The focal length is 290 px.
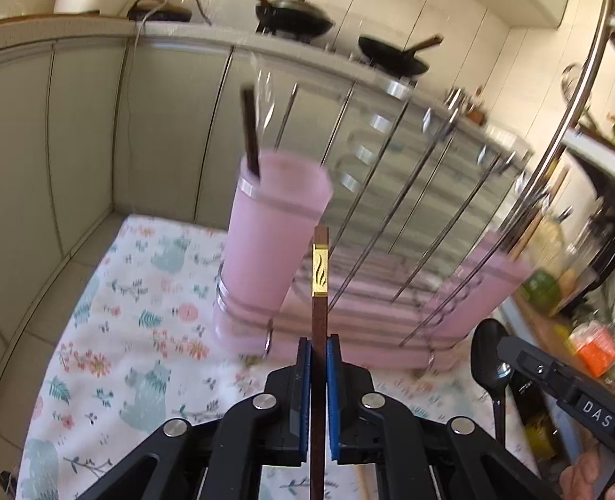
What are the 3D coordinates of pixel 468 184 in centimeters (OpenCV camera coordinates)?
(62.5, -26.6, 99.3)

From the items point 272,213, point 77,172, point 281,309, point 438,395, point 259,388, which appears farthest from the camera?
point 77,172

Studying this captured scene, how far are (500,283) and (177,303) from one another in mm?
306

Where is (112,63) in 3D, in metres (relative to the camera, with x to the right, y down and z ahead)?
(-0.613, -0.596, 0.611)

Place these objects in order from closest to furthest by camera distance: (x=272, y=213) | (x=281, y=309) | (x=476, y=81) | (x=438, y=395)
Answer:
1. (x=272, y=213)
2. (x=281, y=309)
3. (x=438, y=395)
4. (x=476, y=81)

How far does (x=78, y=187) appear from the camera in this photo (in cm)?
70.5

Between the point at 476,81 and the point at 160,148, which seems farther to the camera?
the point at 476,81

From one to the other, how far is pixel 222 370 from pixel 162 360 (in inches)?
2.12

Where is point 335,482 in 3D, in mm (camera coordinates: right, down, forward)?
(21, 182, 174)

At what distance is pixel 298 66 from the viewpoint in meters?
0.755

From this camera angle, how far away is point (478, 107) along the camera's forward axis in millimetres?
1113

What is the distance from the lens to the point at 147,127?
829 mm

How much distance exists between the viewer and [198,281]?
293 millimetres

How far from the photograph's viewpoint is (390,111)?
842mm

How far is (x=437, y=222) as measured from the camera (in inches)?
43.46

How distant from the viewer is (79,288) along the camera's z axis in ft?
2.316

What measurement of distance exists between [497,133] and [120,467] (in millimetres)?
1380

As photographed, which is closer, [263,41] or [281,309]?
[281,309]

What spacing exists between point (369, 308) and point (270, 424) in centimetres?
23.7

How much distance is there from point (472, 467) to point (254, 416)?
0.195ft

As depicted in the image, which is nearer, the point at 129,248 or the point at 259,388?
the point at 259,388

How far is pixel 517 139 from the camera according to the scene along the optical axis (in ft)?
2.808

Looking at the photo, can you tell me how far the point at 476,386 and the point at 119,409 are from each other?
1.295 feet
